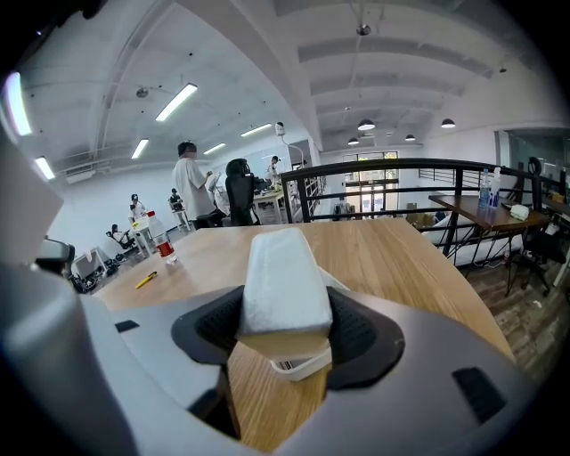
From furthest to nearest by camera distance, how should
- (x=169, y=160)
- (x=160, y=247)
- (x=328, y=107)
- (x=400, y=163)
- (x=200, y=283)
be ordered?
1. (x=169, y=160)
2. (x=328, y=107)
3. (x=400, y=163)
4. (x=160, y=247)
5. (x=200, y=283)

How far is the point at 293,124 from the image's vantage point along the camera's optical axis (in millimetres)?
4460

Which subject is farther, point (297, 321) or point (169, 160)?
point (169, 160)

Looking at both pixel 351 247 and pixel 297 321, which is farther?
pixel 351 247

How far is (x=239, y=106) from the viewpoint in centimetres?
340.2

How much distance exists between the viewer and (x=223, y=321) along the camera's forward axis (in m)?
0.063

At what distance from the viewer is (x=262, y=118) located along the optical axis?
4.361 meters

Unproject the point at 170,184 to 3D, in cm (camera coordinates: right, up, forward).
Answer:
(-486.1, 168.3, 454.3)

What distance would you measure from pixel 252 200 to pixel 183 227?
4971 millimetres

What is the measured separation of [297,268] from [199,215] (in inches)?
61.05

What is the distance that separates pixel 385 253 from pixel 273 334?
0.357m

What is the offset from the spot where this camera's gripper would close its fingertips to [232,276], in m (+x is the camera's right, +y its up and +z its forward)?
(-0.136, -0.085, 0.225)

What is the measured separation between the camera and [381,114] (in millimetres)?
3515

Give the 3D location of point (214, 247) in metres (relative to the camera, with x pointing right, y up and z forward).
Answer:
(-0.306, -0.096, 0.532)

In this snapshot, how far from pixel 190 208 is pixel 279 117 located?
502.4cm

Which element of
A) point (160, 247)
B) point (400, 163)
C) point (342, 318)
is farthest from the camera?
point (400, 163)

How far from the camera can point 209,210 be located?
1388 mm

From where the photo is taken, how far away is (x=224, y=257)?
1.416ft

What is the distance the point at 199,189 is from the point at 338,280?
1561 mm

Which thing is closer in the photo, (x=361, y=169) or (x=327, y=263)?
(x=327, y=263)

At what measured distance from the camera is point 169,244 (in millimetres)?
456

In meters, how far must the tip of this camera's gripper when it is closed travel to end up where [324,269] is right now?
0.225

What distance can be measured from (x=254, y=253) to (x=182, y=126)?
19.357 feet

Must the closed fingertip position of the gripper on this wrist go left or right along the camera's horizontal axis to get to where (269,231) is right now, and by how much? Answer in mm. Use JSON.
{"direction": "left", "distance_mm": 66}

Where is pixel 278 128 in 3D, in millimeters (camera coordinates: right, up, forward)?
(-60, 777, 955)

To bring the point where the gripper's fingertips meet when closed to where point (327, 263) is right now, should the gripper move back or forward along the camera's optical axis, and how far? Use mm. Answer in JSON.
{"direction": "forward", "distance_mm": 215}

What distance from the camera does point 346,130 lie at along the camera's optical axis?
481.1 cm
